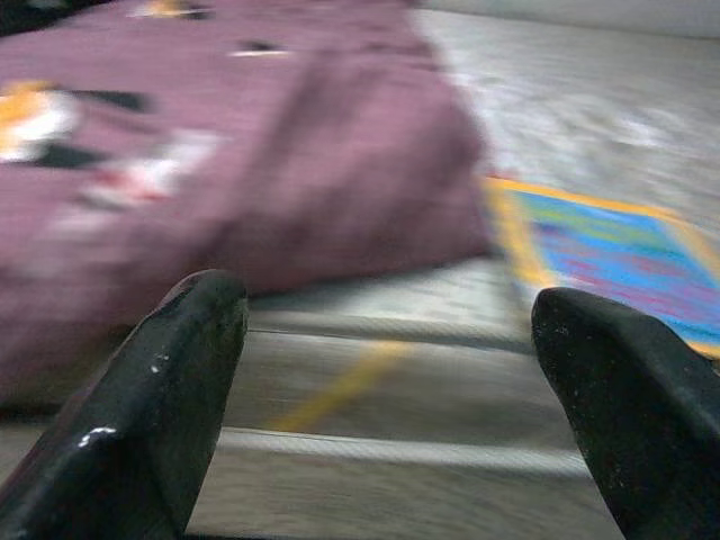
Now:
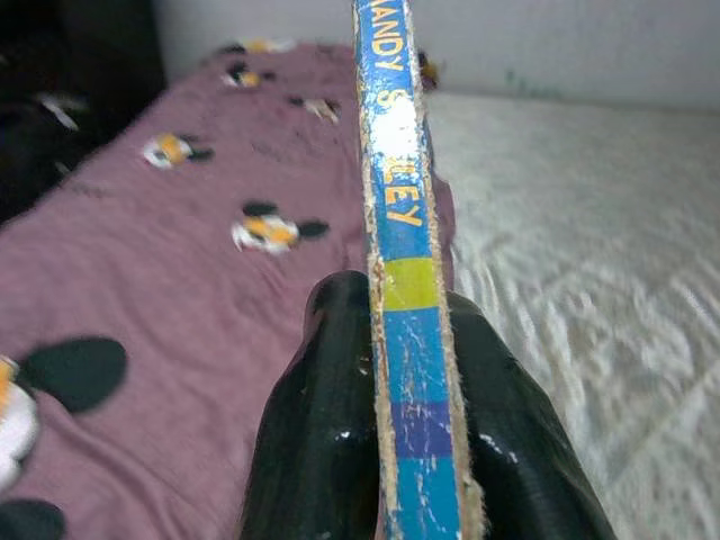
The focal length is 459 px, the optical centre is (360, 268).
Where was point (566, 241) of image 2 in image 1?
[550, 84]
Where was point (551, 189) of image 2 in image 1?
[534, 60]
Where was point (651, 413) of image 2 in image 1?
[632, 161]
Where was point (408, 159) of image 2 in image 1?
out of view
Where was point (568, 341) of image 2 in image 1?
[556, 127]
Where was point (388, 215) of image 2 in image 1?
moved
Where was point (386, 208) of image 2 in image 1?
moved
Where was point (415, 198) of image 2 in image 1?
out of view
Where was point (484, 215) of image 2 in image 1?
[474, 68]
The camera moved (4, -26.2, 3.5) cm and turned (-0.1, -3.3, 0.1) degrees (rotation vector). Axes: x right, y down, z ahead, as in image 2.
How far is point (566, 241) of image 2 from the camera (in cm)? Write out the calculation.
Match in image 1: (550, 84)
Lens distortion: small
Corrected for the turn = (550, 84) rotated by (0.1, 3.3, -0.1) degrees = (582, 78)
Disparity in y = 78 − 241 = -163 px
Pixels from centre = 78 − 268 = -190 px
Depth = (focal length × move down − pixels from centre × move ahead) ÷ disparity = (459 × (-26.2) − (-190) × 3.5) ÷ (-163) = (-12025.8 − (-665)) ÷ (-163) = -11360.8 ÷ (-163) = 69.7 cm
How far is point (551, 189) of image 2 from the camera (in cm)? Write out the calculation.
Match in image 1: (534, 60)
Lens distortion: small
Corrected for the turn = (534, 60) rotated by (0.1, 3.3, -0.1) degrees = (565, 54)
Disparity in y = 54 − 189 = -135 px
Pixels from centre = 54 − 268 = -214 px
Depth = (focal length × move down − pixels from centre × move ahead) ÷ disparity = (459 × (-26.2) − (-214) × 3.5) ÷ (-135) = (-12025.8 − (-749)) ÷ (-135) = -11276.8 ÷ (-135) = 83.5 cm
